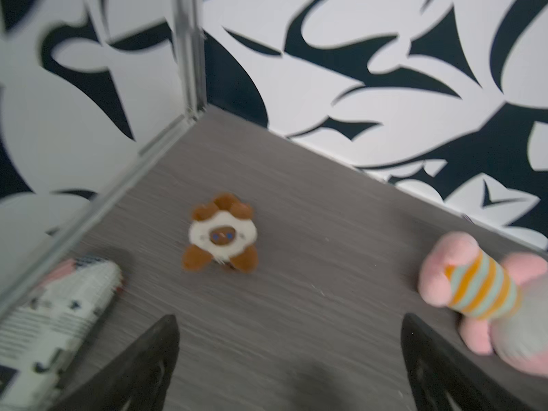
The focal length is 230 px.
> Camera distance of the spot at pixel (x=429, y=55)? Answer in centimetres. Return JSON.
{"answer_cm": 31.3}
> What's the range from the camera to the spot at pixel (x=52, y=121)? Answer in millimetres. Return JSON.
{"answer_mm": 265}
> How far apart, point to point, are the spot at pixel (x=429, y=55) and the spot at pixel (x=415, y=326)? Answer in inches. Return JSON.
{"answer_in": 14.7}
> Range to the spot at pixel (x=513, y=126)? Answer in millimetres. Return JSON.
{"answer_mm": 336}
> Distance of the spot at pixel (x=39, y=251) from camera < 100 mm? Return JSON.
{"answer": false}
